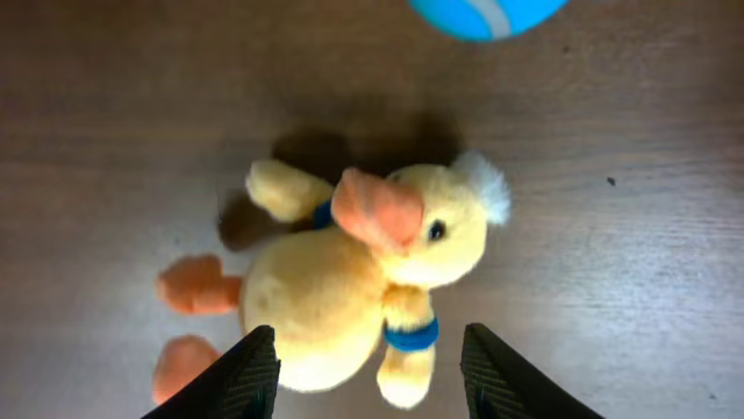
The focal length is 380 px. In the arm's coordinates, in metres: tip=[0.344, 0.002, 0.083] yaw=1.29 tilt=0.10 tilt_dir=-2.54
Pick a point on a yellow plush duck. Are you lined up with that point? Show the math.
Yellow plush duck: at (340, 281)
Going straight down, the gripper lands at: (382, 252)
Offset right in the image ~ -0.015 m
Offset up in the image ~ -0.010 m
Image right, in the arm's axes = (cos(yaw), sin(yaw)) = (cos(1.29), sin(1.29)) = (0.277, 0.961)
Image up, in the arm's axes = (-sin(yaw), cos(yaw)) = (-0.961, 0.277)
Move = offset right * image right + offset up * image up = -0.015 * (0.277, 0.961) + (-0.010) * (-0.961, 0.277) = (0.005, -0.017) m
New position = tip + move = (0.344, 0.002) + (0.005, -0.017) = (0.349, -0.015) m
Length of the move = sqrt(0.005**2 + (-0.017)**2) = 0.018 m
Lined up (within 0.02 m)? 0.018 < 0.02, so yes
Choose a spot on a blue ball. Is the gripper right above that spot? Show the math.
Blue ball: at (473, 19)
Going straight down, the gripper lands at: (382, 252)
Offset right in the image ~ 0.024 m
Offset up in the image ~ 0.078 m
Image right, in the arm's axes = (cos(yaw), sin(yaw)) = (cos(1.29), sin(1.29)) = (0.277, 0.961)
Image up, in the arm's axes = (-sin(yaw), cos(yaw)) = (-0.961, 0.277)
Move = offset right * image right + offset up * image up = 0.024 * (0.277, 0.961) + 0.078 * (-0.961, 0.277) = (-0.068, 0.045) m
New position = tip + move = (0.344, 0.002) + (-0.068, 0.045) = (0.276, 0.047) m
Length of the move = sqrt((-0.068)**2 + 0.045**2) = 0.082 m
Lined up (within 0.02 m)? 0.082 >= 0.02, so no
